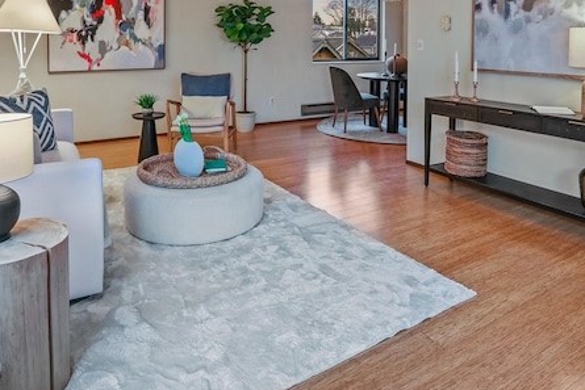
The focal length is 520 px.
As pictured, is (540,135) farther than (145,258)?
Yes

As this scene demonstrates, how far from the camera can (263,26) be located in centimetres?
704

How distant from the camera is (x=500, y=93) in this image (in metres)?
4.16

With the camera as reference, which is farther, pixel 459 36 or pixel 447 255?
pixel 459 36

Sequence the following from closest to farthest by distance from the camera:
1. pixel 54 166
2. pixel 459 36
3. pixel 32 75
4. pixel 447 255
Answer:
pixel 54 166 < pixel 447 255 < pixel 459 36 < pixel 32 75

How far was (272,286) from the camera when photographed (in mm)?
2688

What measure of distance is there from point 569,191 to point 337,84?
12.7 feet

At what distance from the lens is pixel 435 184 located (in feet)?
15.0

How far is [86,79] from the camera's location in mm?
6471

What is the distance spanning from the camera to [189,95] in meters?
6.19

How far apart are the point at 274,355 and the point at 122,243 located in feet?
5.03

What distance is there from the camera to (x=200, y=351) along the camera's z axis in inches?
85.0

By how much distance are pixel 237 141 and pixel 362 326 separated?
183 inches

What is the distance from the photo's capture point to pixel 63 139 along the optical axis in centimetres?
441

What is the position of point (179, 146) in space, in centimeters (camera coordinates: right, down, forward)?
(-72, -32, 341)

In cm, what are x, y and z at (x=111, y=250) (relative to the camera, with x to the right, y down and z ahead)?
(-106, 32, 317)

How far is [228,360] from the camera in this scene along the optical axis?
2097mm

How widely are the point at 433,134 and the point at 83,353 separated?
374 cm

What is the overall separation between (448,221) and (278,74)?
15.8 ft

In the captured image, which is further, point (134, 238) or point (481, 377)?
point (134, 238)

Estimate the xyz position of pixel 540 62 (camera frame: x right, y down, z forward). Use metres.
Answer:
(1.88, -1.00, 3.75)

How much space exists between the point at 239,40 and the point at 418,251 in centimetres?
483

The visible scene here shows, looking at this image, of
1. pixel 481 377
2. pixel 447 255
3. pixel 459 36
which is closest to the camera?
pixel 481 377
